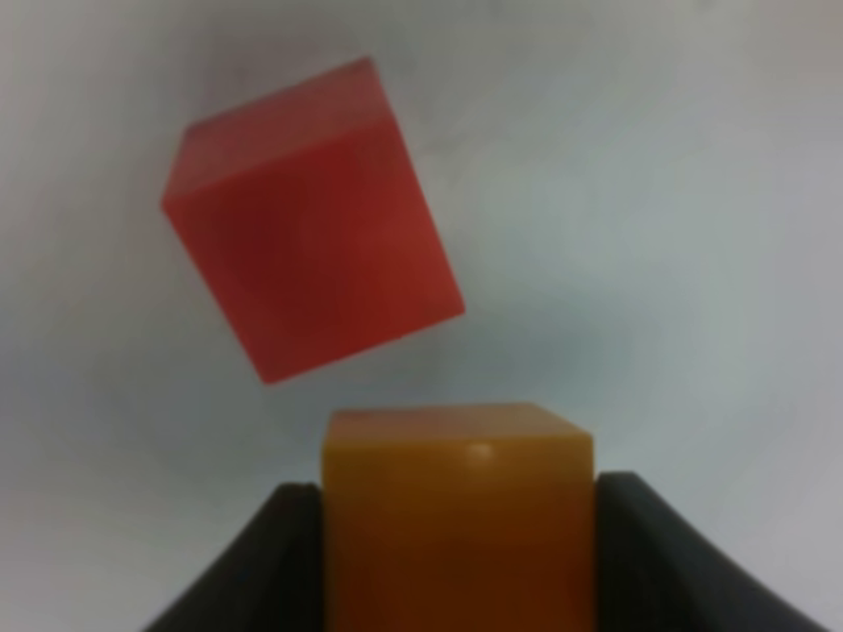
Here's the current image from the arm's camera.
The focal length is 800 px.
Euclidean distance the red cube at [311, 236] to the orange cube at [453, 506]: 5 cm.
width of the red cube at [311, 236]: 4 cm.
